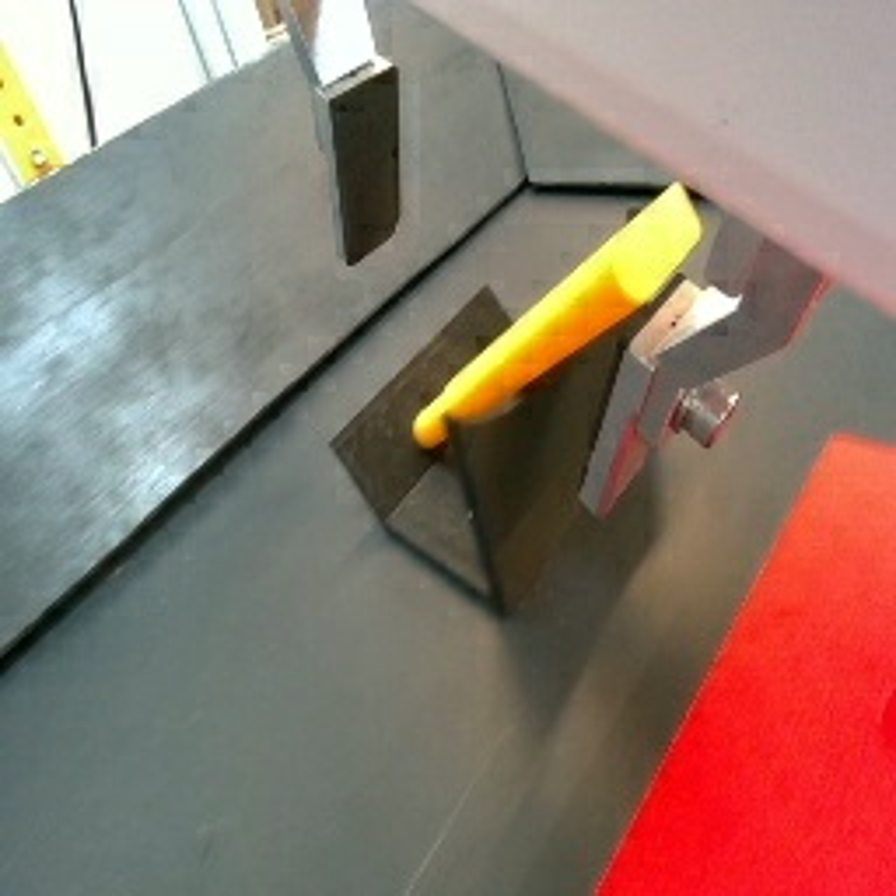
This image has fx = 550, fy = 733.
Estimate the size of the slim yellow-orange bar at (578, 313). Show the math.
True size ≈ 15.0 cm
Edge pixels: (426, 447), (695, 211)
Apparent size = √((695 - 426)² + (447 - 211)²) = 358 px
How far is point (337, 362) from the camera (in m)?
0.406
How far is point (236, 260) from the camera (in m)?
0.398
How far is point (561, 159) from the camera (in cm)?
46.8
